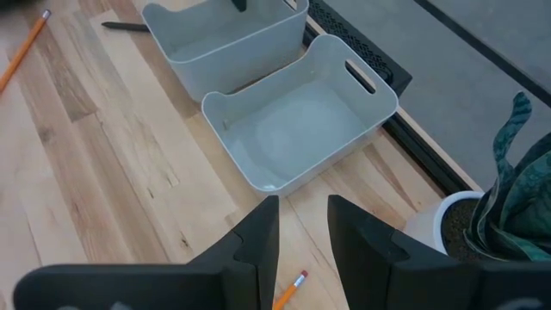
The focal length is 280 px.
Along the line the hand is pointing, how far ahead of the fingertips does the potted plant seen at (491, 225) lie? 88 millimeters
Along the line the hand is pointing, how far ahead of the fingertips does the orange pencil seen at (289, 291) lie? 139 millimeters
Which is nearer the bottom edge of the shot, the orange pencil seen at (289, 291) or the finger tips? The orange pencil seen at (289, 291)
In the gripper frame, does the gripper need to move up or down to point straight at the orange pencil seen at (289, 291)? Down
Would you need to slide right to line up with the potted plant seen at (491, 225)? Yes
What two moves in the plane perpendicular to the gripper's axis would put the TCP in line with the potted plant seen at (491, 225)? 157 millimeters to the right, 70 millimeters down
